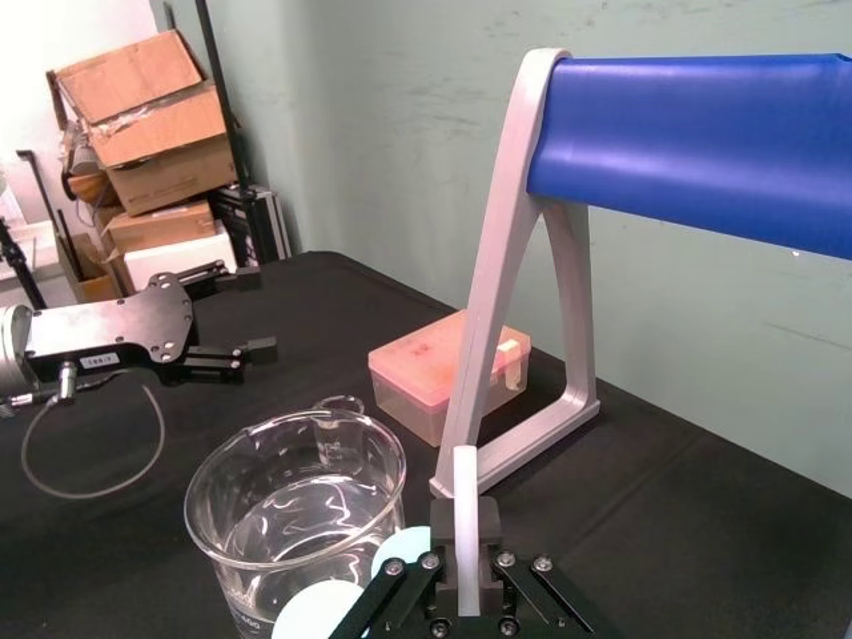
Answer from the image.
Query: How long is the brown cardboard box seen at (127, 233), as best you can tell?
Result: 11.4 inches.
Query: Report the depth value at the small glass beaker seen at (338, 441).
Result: 10.6 inches.
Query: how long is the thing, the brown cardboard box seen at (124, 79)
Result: 13.6 inches.
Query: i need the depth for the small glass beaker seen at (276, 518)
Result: 10.3 inches.
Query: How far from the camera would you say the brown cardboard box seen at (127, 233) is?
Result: 60.3 inches.
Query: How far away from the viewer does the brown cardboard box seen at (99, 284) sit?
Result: 81.1 inches.
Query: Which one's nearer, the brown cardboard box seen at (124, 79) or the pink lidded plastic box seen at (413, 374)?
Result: The pink lidded plastic box.
